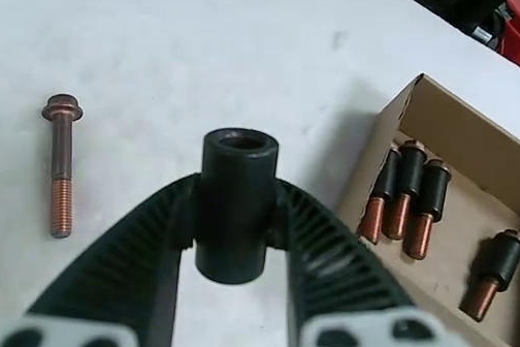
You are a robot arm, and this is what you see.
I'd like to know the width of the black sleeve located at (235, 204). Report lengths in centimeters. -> 2.1 centimeters
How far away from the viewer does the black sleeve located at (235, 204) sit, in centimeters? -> 11.8 centimeters
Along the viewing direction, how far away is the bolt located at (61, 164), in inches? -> 9.2 inches
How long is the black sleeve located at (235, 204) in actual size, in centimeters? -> 4.2 centimeters
